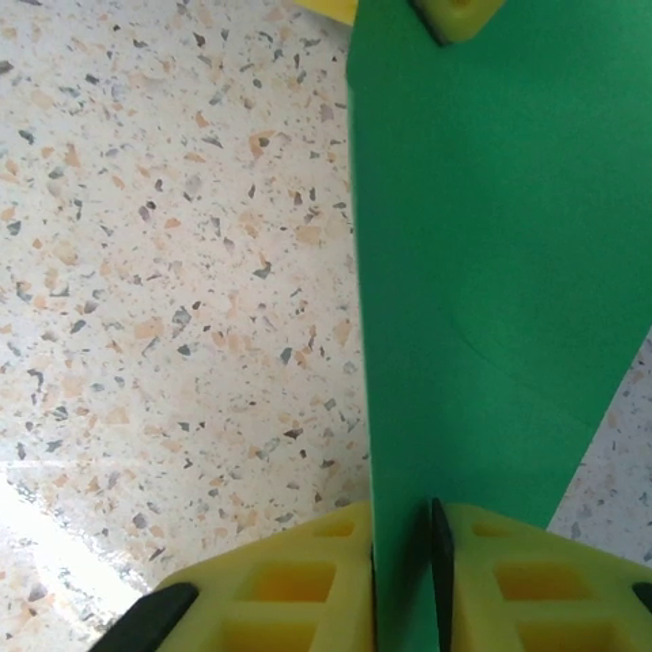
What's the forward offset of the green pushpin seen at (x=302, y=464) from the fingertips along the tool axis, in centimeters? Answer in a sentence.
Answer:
I don't see the green pushpin anywhere in the frame.
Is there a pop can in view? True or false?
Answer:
False.
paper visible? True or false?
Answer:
True.
